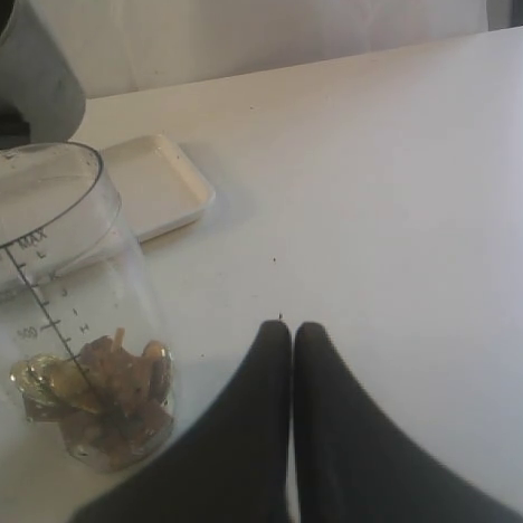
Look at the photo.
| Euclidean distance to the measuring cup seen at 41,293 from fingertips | 127 mm. |
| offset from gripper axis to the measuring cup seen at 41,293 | Left by 91 mm and down by 21 mm. |
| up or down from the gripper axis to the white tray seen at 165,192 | Down. |
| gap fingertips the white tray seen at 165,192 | 413 mm. |
